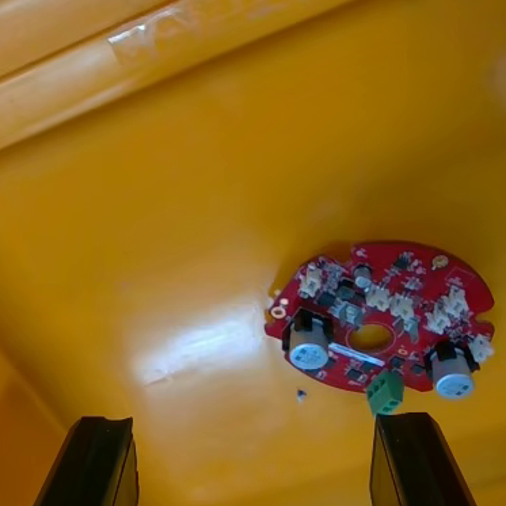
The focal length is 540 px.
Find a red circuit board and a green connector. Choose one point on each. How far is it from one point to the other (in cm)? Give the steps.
Red circuit board: pixel (419, 299), depth ≈ 21.6 cm
Green connector: pixel (385, 392), depth ≈ 23.4 cm
Offset in the image plane ≈ 4.6 cm
Depth offset = 23.4 - 21.6 = 1.8 cm
Straight-line distance = sqrt(offset in the image plane^2 + depth offset^2) = sqrt(4.6^2 + 1.8^2) = 4.9 cm
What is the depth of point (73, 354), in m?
0.24
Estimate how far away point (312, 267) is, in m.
0.21
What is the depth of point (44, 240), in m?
0.22
